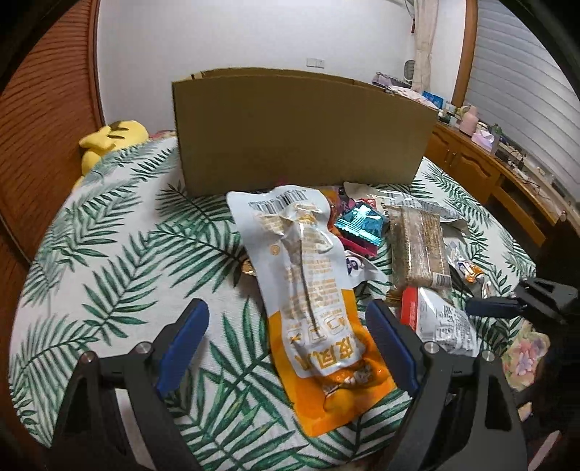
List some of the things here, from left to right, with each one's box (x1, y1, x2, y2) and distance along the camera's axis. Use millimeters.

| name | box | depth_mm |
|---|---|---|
| cardboard box | [173, 68, 437, 196] | 180 |
| orange and white snack packet | [227, 185, 395, 436] | 100 |
| brown rectangular snack bar | [388, 207, 451, 291] | 152 |
| red and silver snack packet | [400, 287, 478, 357] | 127 |

